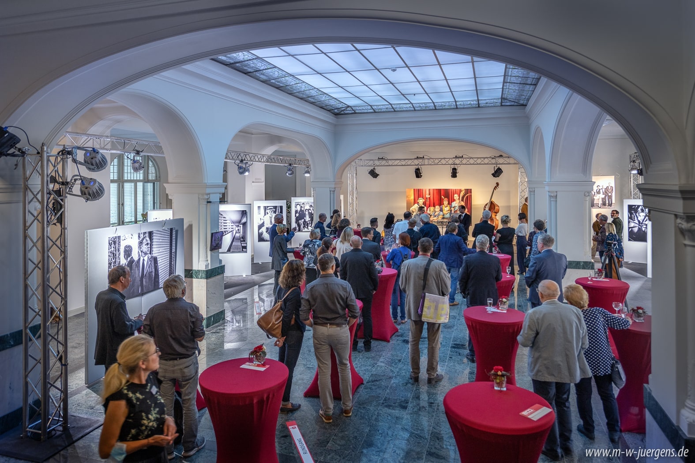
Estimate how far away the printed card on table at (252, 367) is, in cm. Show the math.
Endpoints: (242, 364), (267, 368)
Physical size ≈ 19.0 cm
Size in pixels = √((267 − 242)² + (368 − 364)²) = 25 px
Focal length ≈ 480 px
Distance = focal length × physical size / size in pixels = 480 × 19.0 / 25 = 364.8 cm
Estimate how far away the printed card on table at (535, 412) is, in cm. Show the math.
Endpoints: (519, 413), (552, 409)
Physical size ≈ 19.6 cm
Size in pixels = √((552 − 519)² + (413 − 409)²) = 33 px
Distance = focal length × physical size / size in pixels = 480 × 19.6 / 33 = 285.1 cm
